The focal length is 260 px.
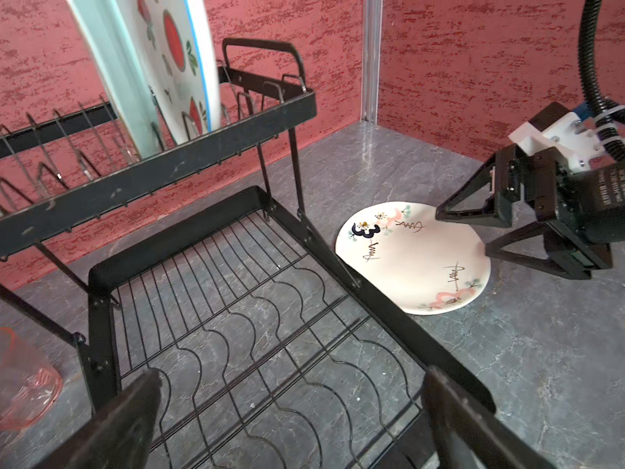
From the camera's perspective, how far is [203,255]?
427 mm

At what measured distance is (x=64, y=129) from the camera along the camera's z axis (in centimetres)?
26.3

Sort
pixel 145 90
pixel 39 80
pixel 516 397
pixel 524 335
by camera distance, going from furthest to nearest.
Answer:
pixel 39 80 > pixel 524 335 > pixel 516 397 > pixel 145 90

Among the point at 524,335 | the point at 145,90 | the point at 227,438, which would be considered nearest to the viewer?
the point at 145,90

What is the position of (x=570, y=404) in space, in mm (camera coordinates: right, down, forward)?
(237, 147, 267)

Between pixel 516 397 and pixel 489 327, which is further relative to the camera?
pixel 489 327

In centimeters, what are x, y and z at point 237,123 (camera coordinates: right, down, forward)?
(-5.2, -7.1, 17.7)

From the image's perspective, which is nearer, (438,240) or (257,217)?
(438,240)

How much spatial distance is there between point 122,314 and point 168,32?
1.149ft

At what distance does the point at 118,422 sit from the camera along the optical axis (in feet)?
0.23

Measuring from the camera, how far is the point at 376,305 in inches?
12.01

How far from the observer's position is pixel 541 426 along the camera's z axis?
0.26 metres

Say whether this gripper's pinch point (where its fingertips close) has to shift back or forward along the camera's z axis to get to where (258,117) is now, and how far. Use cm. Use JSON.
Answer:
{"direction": "forward", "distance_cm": 9.0}

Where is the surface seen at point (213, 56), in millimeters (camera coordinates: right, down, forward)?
(-59, -98, 151)

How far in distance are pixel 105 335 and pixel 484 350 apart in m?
0.44

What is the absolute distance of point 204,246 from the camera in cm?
43.9

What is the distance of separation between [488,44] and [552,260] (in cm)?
43.3

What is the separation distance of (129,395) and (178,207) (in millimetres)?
578

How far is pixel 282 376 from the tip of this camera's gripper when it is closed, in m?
0.23

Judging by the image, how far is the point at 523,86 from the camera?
51.0 cm

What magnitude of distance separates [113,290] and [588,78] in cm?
60.5

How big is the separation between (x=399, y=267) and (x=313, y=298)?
0.13m

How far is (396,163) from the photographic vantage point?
586mm

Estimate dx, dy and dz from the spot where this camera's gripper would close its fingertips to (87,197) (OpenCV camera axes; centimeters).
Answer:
(-12.0, -7.0, 4.6)

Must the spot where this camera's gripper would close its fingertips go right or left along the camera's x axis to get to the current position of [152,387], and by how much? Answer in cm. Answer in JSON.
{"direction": "left", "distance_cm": 4.6}

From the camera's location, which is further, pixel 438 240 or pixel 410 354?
pixel 438 240

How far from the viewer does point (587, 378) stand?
0.28m
